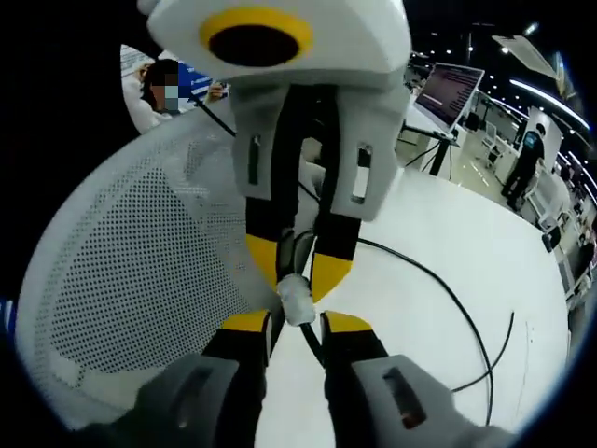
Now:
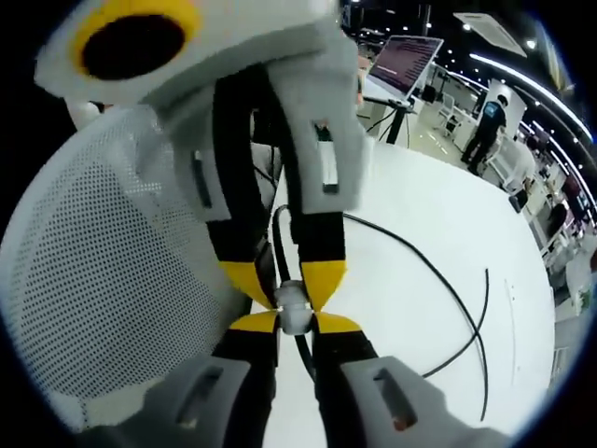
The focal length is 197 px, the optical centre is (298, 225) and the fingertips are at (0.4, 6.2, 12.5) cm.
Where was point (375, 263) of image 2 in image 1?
[400, 290]
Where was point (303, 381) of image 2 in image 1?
[314, 379]
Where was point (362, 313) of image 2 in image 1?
[380, 329]
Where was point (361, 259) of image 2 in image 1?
[387, 285]
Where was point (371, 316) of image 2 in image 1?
[391, 337]
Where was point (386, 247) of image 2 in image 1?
[413, 278]
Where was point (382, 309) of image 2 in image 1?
[401, 334]
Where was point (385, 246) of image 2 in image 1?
[413, 277]
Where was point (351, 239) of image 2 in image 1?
[382, 267]
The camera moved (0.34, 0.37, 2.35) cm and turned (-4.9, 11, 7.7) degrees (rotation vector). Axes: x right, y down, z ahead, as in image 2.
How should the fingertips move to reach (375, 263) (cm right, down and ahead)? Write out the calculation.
Match in image 1: (400, 290)
Lens distortion: too large to triangulate
Depth by eye ~ 27.3 cm
Right of the camera ~ 11.5 cm
Down from the camera ~ 5.6 cm
Offset = (right, down, depth) - fingertips = (11.5, 5.6, 27.3) - (0.4, 6.2, 12.5) = (11.1, -0.6, 14.8) cm
Between the fingers? no
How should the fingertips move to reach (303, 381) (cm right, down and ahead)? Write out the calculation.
Match in image 1: (314, 379)
Lens distortion: too large to triangulate
Depth by eye ~ 17.0 cm
Right of the camera ~ 0.6 cm
Down from the camera ~ 17.4 cm
Offset = (right, down, depth) - fingertips = (0.6, 17.4, 17.0) - (0.4, 6.2, 12.5) = (0.2, 11.2, 4.5) cm
Between the fingers? no
